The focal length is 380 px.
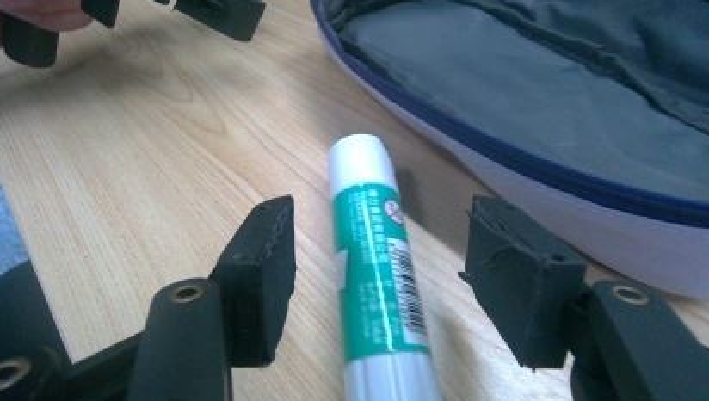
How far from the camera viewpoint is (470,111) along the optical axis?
0.169 metres

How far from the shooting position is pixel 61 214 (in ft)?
0.550

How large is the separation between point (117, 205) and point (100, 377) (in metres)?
0.131

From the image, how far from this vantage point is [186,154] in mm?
184

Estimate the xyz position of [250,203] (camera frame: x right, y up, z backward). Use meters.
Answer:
(-0.045, -0.001, -0.161)

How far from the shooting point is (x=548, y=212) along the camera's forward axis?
118 mm

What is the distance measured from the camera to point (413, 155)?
16.9 cm

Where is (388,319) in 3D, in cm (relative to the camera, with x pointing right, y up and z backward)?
(0.9, -3.2, -10.0)

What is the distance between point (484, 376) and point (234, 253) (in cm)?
8.5

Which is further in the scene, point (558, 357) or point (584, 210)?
point (584, 210)

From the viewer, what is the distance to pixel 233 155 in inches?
7.09

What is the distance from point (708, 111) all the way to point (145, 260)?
0.792ft

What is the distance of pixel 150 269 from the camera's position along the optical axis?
0.145 meters

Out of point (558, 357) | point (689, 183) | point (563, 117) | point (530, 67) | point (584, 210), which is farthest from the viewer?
point (530, 67)

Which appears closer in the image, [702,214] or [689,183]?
[702,214]

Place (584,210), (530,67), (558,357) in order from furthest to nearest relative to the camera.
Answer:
(530,67) > (584,210) > (558,357)

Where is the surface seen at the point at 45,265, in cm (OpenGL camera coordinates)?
(-12.7, -2.7, -15.1)

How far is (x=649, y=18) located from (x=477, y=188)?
12.1 cm

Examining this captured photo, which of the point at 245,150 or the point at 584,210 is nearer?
the point at 584,210

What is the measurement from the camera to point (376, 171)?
0.434 feet

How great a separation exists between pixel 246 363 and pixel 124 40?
281mm

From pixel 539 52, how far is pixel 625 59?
0.039 m

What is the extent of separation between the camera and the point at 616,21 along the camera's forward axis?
0.610 ft
